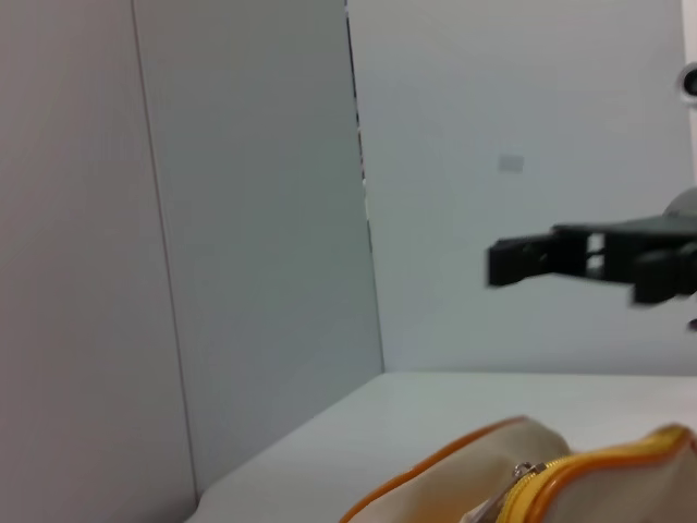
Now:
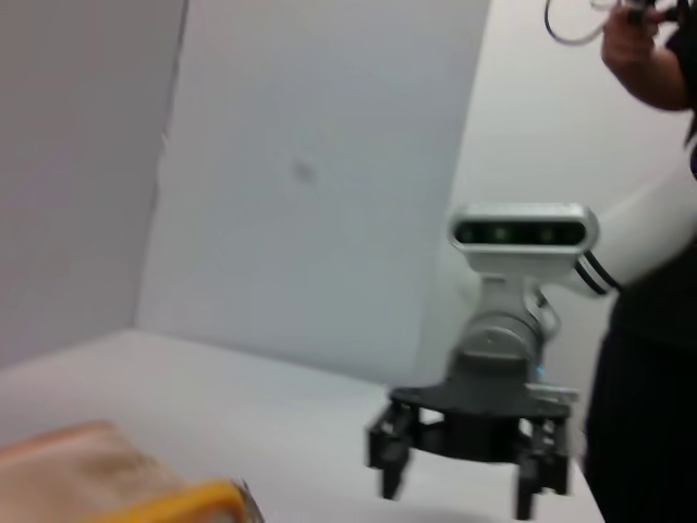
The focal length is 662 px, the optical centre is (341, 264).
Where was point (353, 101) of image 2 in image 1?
[546, 75]
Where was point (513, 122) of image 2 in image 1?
out of view
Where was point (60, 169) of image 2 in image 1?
[282, 235]
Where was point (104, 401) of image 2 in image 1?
[379, 448]
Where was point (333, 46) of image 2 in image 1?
[508, 27]
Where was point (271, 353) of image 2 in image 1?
[531, 365]
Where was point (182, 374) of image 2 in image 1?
[446, 405]
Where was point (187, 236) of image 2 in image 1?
[412, 267]
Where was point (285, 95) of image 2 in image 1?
[471, 95]
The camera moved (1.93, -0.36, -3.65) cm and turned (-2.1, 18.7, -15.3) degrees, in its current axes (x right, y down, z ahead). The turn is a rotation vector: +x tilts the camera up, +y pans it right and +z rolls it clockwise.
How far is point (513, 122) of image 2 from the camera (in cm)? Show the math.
Match in image 1: out of view, so can't triangulate
Depth by eye ≈ 168.4 cm
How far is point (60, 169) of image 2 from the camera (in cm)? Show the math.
Match in image 1: (282, 235)
Lens distortion: small
Corrected for the turn = (282, 235) rotated by (2.1, -18.7, 15.3) degrees = (66, 161)
Disparity in y = 161 − 169 = -8 px, too small to triangulate
Depth by eye ≈ 71.2 cm
